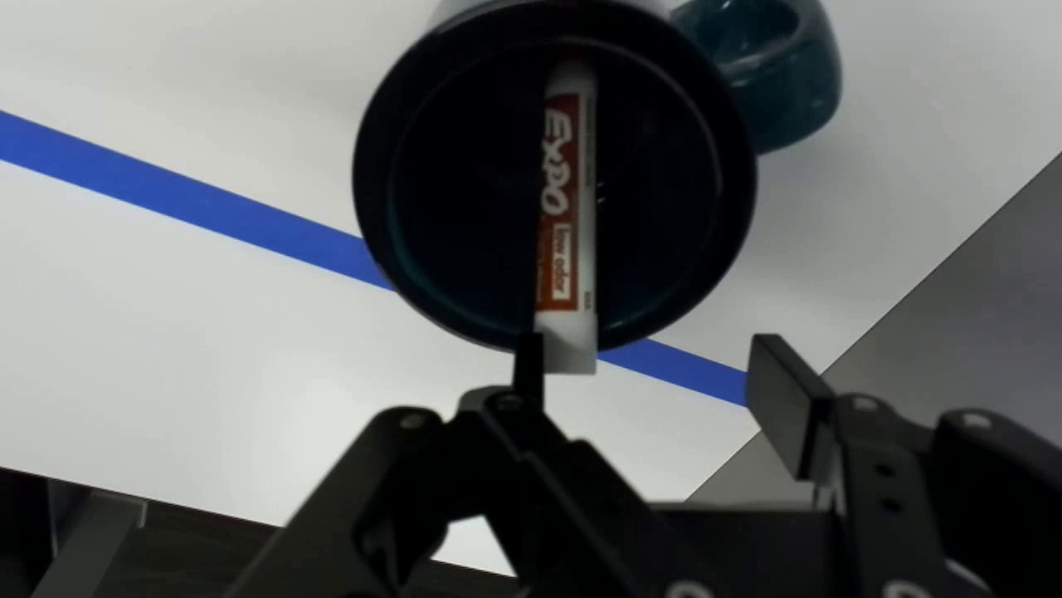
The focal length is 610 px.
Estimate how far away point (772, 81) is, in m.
0.15
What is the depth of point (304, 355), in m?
0.31
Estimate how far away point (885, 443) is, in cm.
10.3
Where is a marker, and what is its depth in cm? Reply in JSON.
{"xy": [572, 200], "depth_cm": 17.7}
